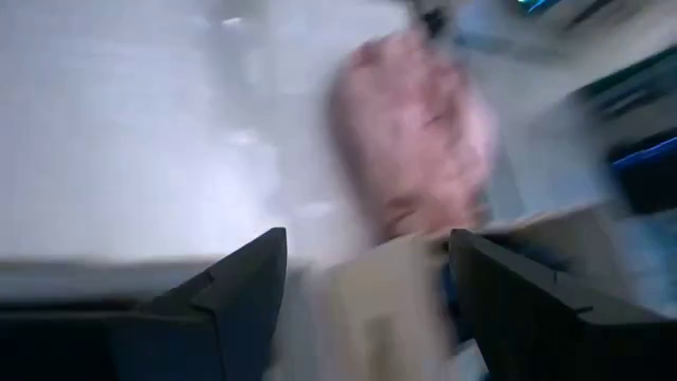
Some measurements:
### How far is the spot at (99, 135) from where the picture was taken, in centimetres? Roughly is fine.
39 cm

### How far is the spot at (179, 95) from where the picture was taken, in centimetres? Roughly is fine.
45 cm

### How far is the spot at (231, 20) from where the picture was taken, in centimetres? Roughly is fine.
52 cm

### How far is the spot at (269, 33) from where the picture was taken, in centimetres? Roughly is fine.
54 cm

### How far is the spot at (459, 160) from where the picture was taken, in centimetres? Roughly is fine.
46 cm

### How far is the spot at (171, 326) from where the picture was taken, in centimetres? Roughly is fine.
5 cm

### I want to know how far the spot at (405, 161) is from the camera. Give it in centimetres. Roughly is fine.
45 cm

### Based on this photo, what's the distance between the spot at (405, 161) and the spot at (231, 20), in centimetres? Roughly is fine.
34 cm

